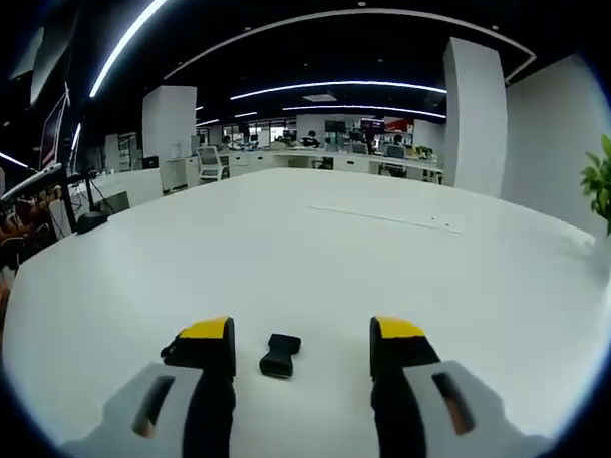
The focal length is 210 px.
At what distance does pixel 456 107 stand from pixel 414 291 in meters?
2.820

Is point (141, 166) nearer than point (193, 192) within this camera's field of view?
No

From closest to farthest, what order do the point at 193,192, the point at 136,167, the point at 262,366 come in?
the point at 262,366
the point at 193,192
the point at 136,167

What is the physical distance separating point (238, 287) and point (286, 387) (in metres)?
0.105

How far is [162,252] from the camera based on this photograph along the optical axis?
23.1cm

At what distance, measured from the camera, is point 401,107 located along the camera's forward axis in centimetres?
410.4

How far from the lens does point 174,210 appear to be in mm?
401

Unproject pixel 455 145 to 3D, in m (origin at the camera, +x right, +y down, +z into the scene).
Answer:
(1.825, -1.009, 1.930)

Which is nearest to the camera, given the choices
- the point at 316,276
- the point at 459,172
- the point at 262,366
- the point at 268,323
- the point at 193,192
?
the point at 262,366

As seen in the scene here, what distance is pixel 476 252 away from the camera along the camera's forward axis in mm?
234

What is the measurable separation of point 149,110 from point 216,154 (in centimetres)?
275.6

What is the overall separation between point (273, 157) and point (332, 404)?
2858 mm

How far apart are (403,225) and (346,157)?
2177 millimetres

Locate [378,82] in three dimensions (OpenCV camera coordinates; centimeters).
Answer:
(156.2, -310.8, 349.0)

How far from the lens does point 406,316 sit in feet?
0.474

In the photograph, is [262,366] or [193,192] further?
[193,192]

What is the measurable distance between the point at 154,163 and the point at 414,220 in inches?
193.96

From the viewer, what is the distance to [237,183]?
0.654 meters

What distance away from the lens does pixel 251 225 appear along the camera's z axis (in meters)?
0.320

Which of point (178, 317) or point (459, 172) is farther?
point (459, 172)

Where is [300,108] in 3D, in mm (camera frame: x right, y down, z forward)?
(-123, -3126, 4846)

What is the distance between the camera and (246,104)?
488.1cm

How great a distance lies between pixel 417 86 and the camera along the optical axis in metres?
3.243
